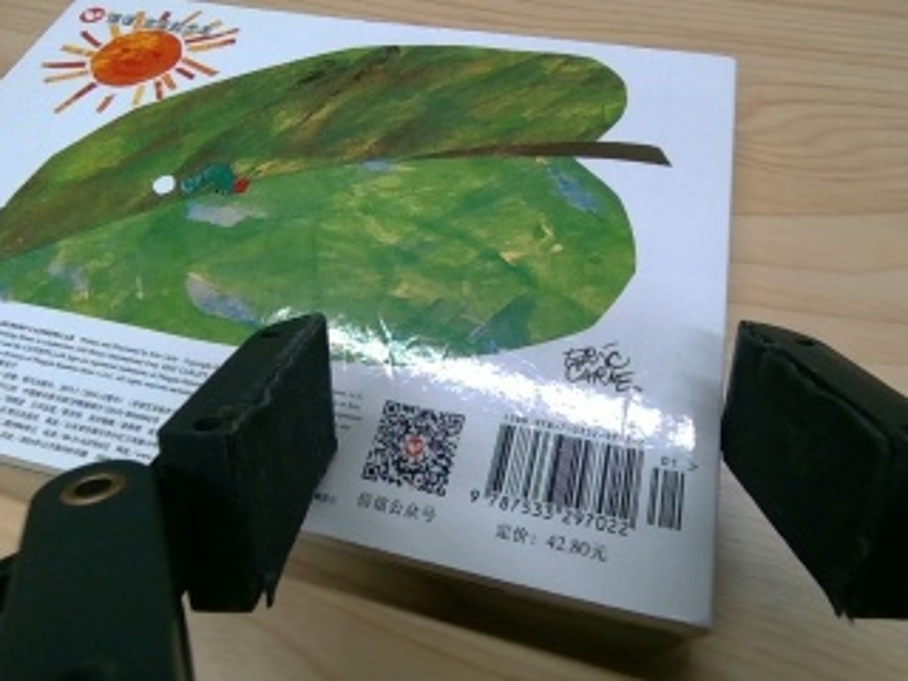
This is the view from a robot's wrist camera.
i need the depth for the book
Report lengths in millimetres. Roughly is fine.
Maybe 137 millimeters.
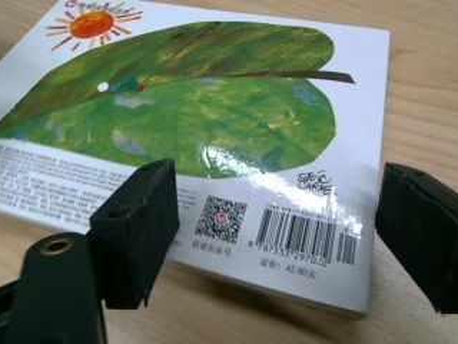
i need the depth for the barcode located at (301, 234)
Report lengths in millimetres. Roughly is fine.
Maybe 91 millimeters.
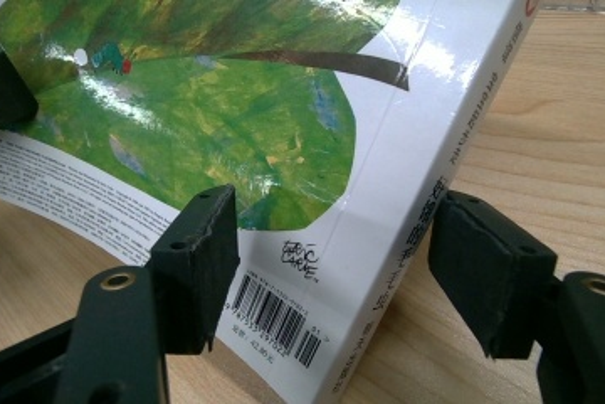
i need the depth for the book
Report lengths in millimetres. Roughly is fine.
Maybe 88 millimeters.
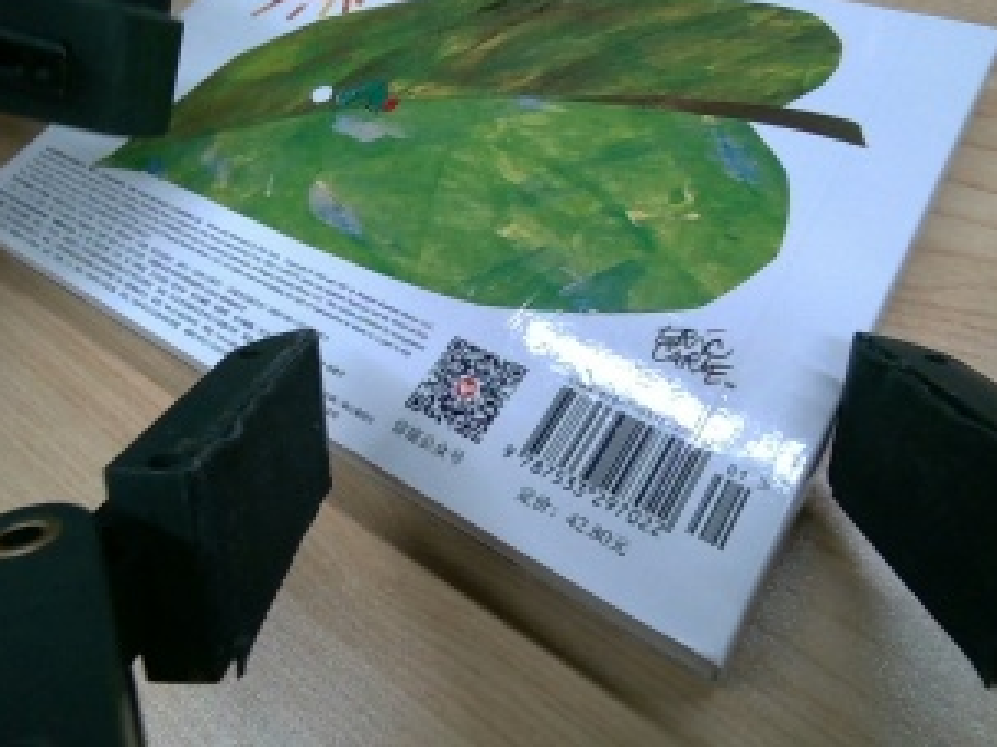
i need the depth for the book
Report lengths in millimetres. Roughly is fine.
Maybe 124 millimeters.
